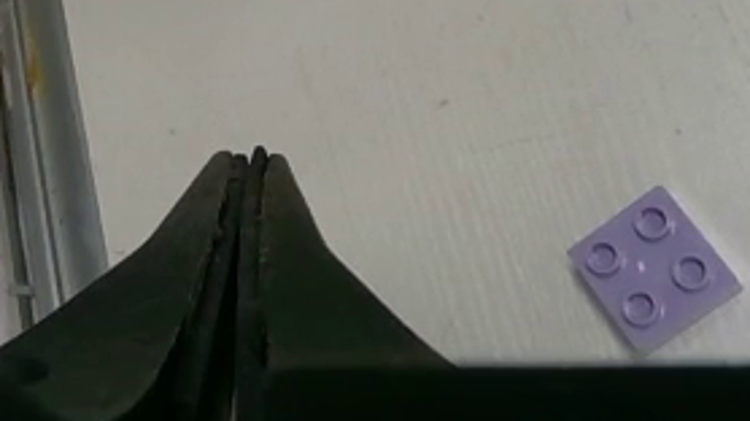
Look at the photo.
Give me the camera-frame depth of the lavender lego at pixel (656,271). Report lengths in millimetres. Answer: 275 mm
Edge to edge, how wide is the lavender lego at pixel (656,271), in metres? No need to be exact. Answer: 0.03 m
